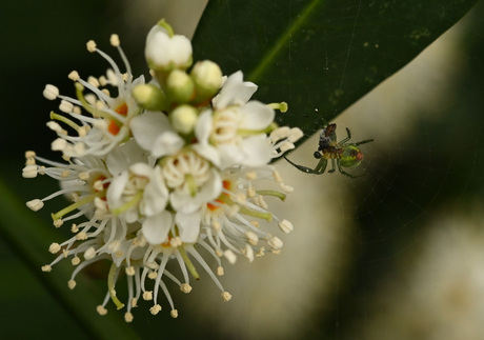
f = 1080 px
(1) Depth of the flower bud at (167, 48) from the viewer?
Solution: 11.2 centimetres.
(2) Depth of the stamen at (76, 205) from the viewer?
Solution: 12.6 centimetres.
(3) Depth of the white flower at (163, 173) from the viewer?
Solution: 11.3 centimetres.
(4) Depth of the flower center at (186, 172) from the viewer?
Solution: 11.3 centimetres.
